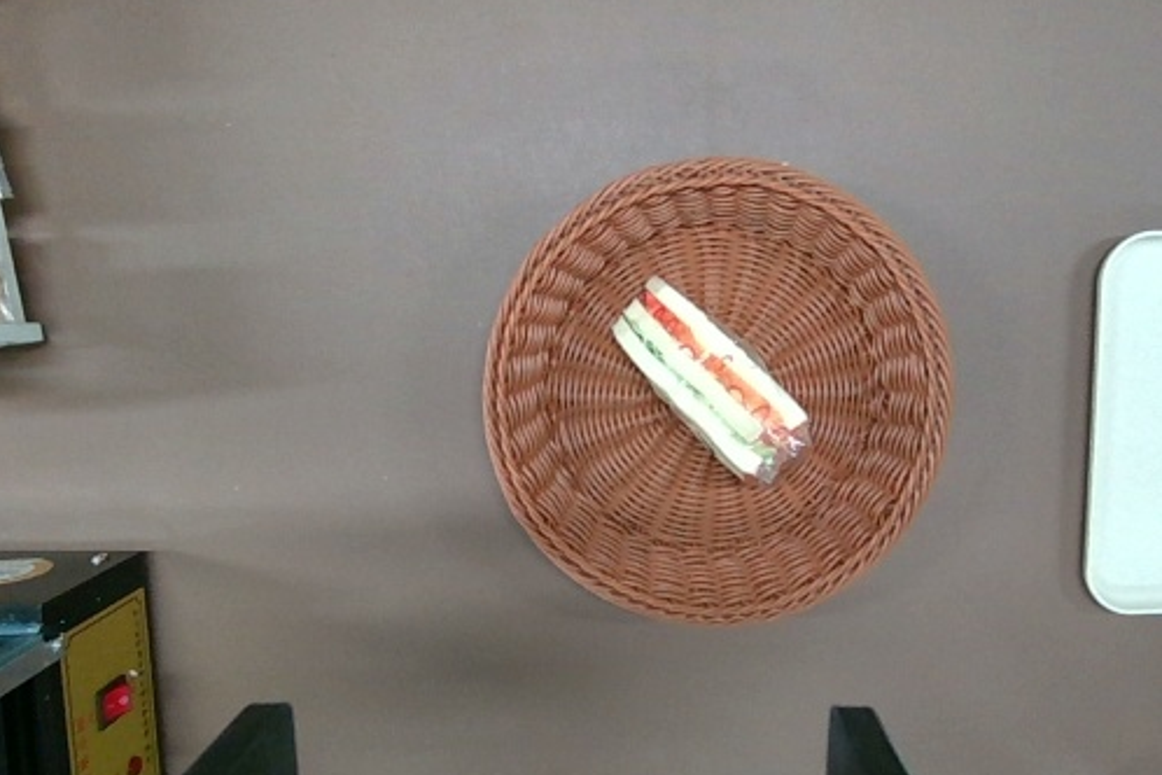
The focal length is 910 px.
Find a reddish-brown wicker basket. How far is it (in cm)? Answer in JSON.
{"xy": [778, 253], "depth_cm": 59.4}
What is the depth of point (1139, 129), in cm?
59.6
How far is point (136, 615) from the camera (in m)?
0.61
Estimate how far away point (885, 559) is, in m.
0.64
